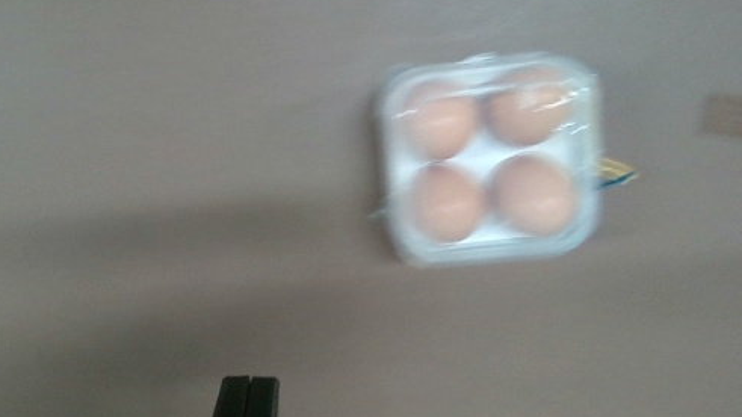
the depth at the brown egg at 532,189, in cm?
29.0
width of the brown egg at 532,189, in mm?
41
